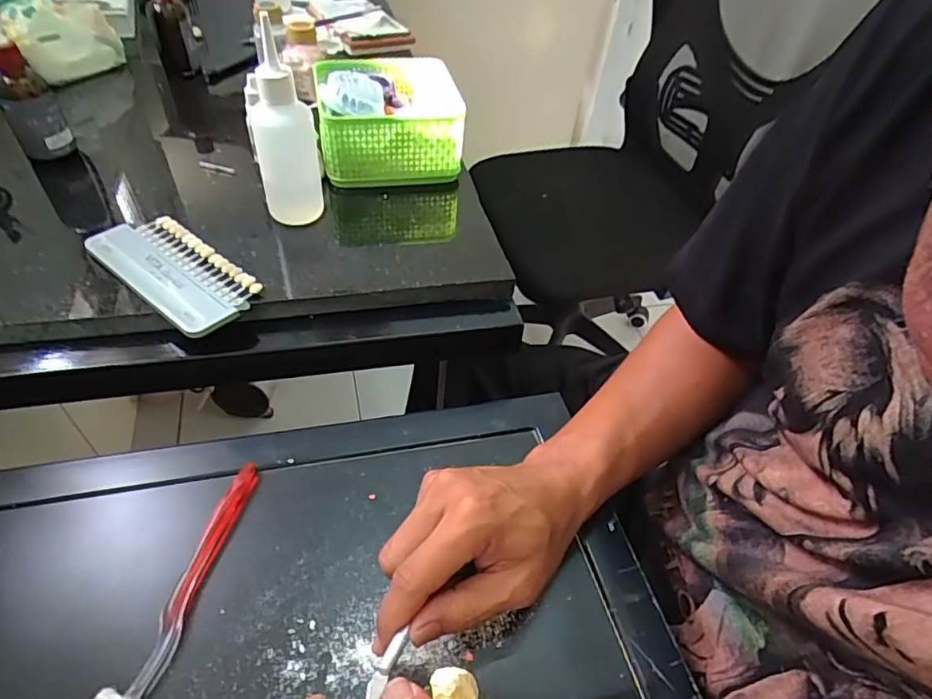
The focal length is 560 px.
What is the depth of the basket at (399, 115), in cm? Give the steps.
Endpoints: (318, 123), (464, 123)
Actual size ≈ 14.4 cm
Size in the image = 464 − 318 = 146 px
Distance = focal length × actual size ÷ size in the image = 560 × 14.4 ÷ 146 = 55.2 cm
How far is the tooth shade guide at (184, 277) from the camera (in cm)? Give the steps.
Endpoints: (121, 224), (235, 320)
Actual size ≈ 11.5 cm
Size in the image = √((235 − 121)² + (320 − 224)²) = 149 px
Distance = focal length × actual size ÷ size in the image = 560 × 11.5 ÷ 149 = 43.2 cm
